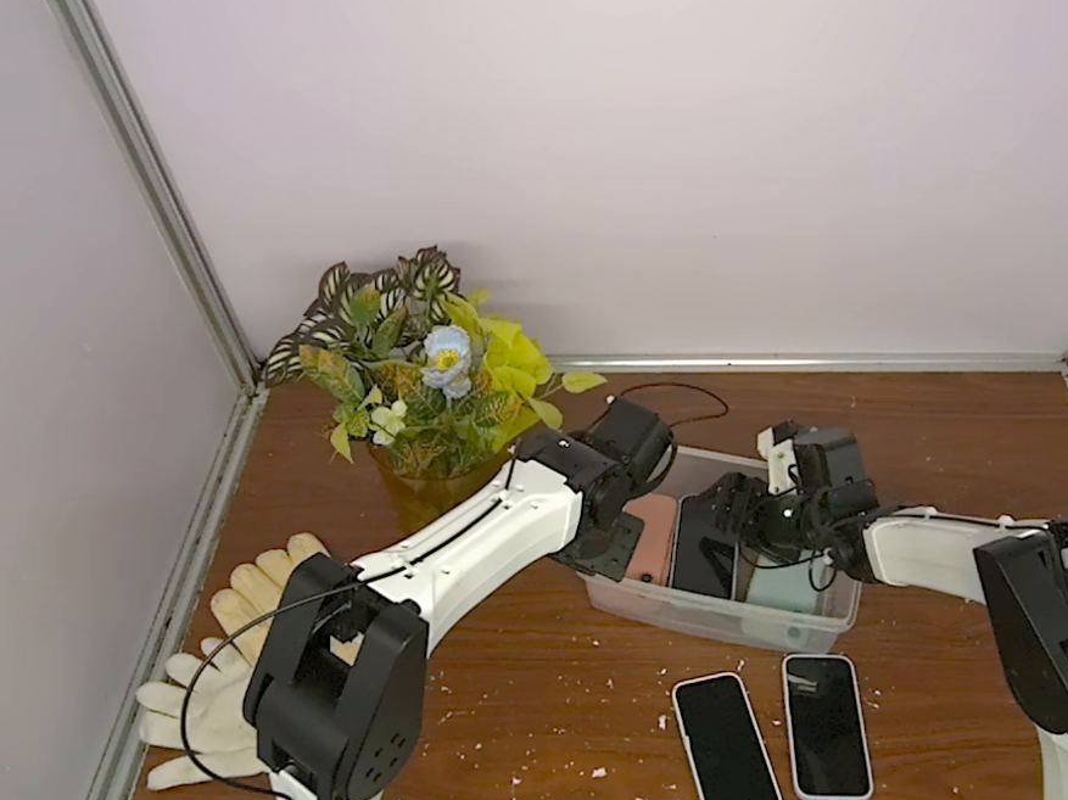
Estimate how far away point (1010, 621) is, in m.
0.572
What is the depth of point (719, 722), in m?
0.900
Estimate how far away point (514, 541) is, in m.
0.598
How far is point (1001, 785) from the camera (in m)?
0.866
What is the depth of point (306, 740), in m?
0.515
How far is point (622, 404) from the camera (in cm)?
76.5
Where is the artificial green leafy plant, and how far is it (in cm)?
(428, 378), 87.0 cm
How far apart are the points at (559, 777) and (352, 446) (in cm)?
38.7
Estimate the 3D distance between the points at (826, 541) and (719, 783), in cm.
26.7
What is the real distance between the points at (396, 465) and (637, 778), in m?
0.398
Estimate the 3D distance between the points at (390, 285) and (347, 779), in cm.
60.3
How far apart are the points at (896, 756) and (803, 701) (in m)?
0.104
